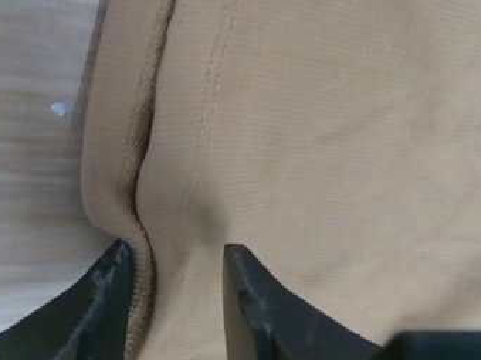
Measured along the approach axis, the fingertips are short of the buckled hem located at (x=119, y=146) by 0.014 m.
The arm's lateral step to align the jaws with the buckled hem located at (x=119, y=146) is 0.014 m left.
